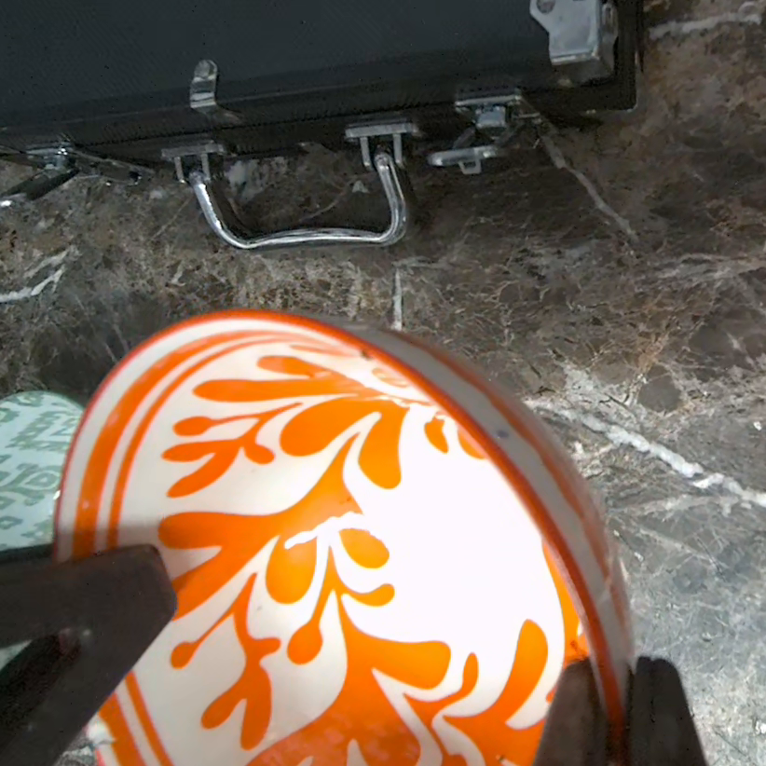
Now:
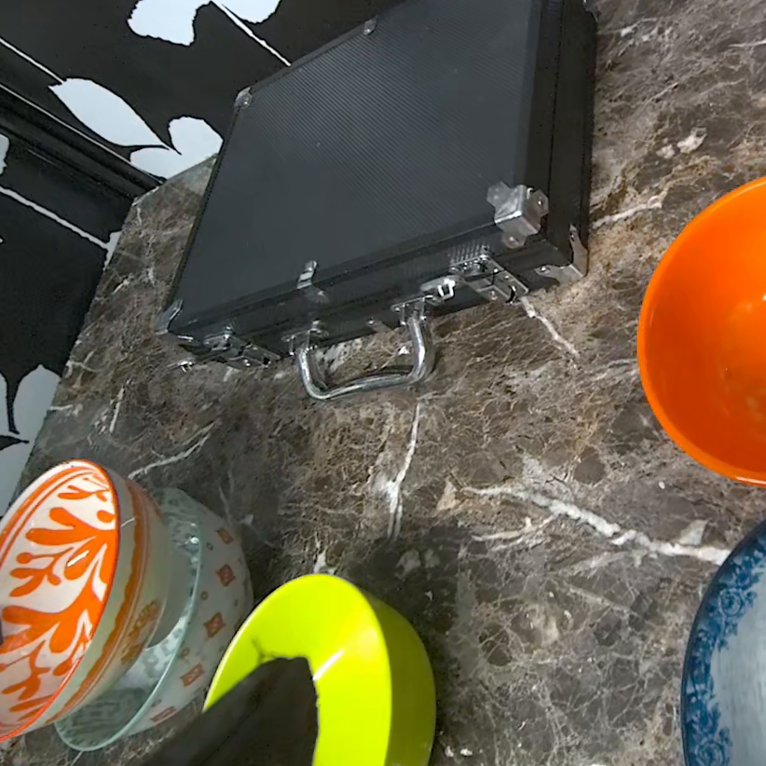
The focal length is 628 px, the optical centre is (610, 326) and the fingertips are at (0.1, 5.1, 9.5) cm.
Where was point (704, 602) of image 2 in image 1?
out of view
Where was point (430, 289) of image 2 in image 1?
[409, 123]
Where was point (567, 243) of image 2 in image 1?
[628, 74]
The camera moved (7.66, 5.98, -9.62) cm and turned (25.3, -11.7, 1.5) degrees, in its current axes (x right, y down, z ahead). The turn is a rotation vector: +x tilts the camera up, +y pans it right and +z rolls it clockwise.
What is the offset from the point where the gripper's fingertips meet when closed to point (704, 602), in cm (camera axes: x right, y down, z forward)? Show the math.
Same point in image 1: out of view, so can't triangulate
Depth ≈ 19.3 cm
Right of the camera ≈ 2.9 cm
Down from the camera ≈ 7.9 cm
From the fingertips = (right, down, depth) - fingertips = (2.9, 7.9, 19.3) - (0.1, 5.1, 9.5) = (2.8, 2.8, 9.8) cm
Between the fingers? no
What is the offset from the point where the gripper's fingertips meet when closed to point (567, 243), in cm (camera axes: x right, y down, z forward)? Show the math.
Same point in image 1: (628, 74)
Lens distortion: small
Corrected for the turn = (628, 74) rotated by (-25.3, 11.7, -1.5) degrees = (752, 360)
Disparity in x = 752 - 567 = 185 px
Pixels from centre = 752 - 610 = 142 px
Depth = (focal length * move right - pixels from centre * move ahead) / disparity = (628 * 7.66 - 142 * (-9.62)) / 185 = (4810.48 - (-1366.04)) / 185 = 6176.52 / 185 = 33.4 cm
Right of the camera ≈ -2.3 cm
Down from the camera ≈ -4.1 cm
From the fingertips = (right, down, depth) - fingertips = (-2.3, -4.1, 33.4) - (0.1, 5.1, 9.5) = (-2.4, -9.2, 23.9) cm
Between the fingers? no
